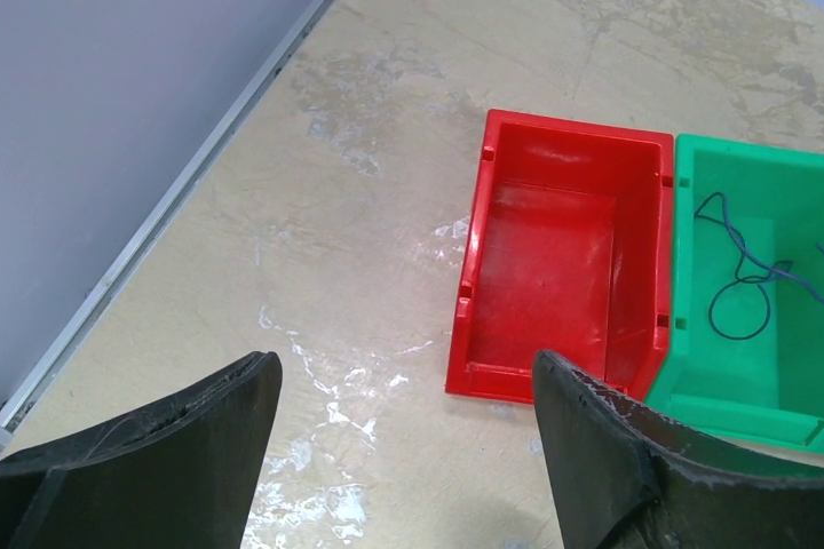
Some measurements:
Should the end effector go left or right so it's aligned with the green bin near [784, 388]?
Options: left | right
right
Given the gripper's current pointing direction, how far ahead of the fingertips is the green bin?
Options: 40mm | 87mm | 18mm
87mm
